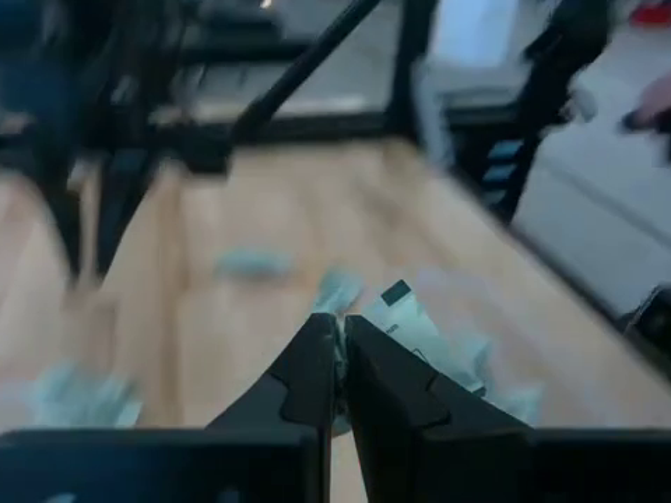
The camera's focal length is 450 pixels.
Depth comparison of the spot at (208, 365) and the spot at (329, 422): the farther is the spot at (208, 365).
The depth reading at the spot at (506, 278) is 40.1 centimetres.
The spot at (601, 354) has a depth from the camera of 33.6 centimetres.
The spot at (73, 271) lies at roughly 28.2 centimetres from the camera.
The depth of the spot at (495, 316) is 36.0 centimetres.
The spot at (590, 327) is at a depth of 35.9 centimetres.
